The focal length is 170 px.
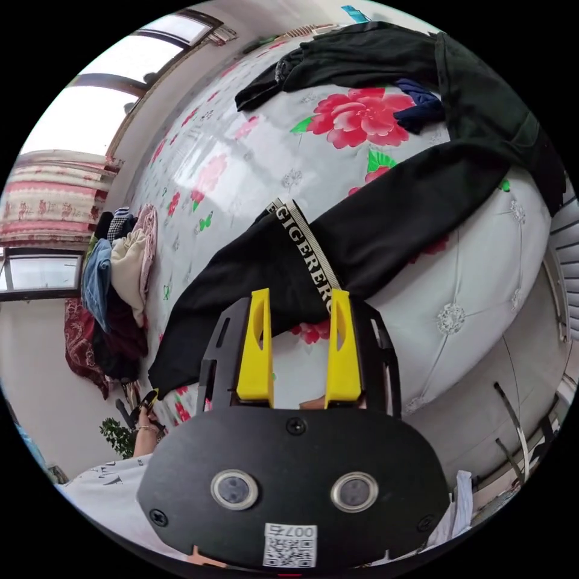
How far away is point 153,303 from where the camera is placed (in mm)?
557

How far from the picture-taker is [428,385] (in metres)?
0.17

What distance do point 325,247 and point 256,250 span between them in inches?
4.43

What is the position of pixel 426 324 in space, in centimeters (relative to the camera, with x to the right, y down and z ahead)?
(17.0, 3.6, 17.1)

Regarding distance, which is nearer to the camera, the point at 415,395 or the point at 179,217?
the point at 415,395

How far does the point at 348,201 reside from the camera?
206mm

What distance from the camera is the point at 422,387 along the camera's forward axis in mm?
171

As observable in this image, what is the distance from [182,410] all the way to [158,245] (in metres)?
0.67

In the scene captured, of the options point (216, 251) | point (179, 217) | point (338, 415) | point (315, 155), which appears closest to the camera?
point (338, 415)

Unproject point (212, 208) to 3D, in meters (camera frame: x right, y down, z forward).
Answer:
(-0.196, -0.216, 0.363)

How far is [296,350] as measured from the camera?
261 mm

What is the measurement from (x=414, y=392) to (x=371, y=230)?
232 mm

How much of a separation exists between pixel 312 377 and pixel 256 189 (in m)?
0.36

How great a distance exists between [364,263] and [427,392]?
0.677 ft

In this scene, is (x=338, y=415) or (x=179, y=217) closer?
(x=338, y=415)

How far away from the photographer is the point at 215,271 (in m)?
0.32

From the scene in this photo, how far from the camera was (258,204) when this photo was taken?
295 millimetres

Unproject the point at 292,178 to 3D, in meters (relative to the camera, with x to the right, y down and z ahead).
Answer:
(0.003, -0.207, 0.261)

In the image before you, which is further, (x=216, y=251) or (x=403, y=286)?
(x=216, y=251)

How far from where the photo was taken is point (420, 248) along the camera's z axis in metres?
0.17

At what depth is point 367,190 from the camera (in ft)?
0.64

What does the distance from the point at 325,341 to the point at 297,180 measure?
0.27 metres

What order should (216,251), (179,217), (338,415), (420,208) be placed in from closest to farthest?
(338,415), (420,208), (216,251), (179,217)
